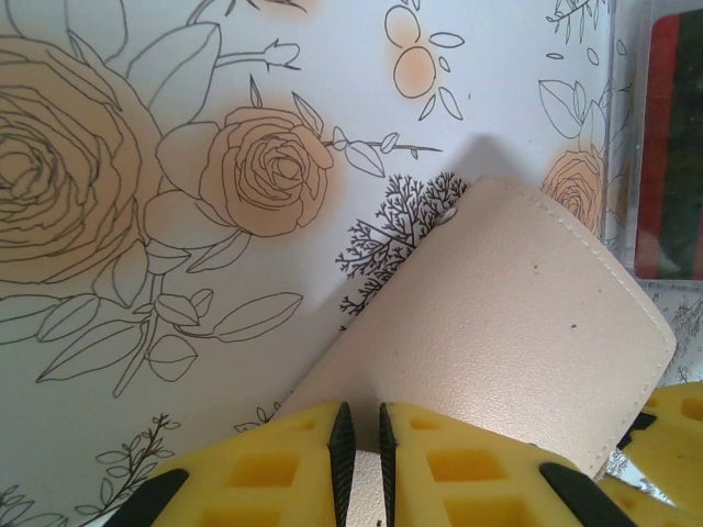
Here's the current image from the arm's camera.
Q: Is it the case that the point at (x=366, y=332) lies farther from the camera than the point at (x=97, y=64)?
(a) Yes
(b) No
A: a
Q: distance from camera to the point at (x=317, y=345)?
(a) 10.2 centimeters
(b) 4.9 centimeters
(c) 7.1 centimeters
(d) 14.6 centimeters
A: a
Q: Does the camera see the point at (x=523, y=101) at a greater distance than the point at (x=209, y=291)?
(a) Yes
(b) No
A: a
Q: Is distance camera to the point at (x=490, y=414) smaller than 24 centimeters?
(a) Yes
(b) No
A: a
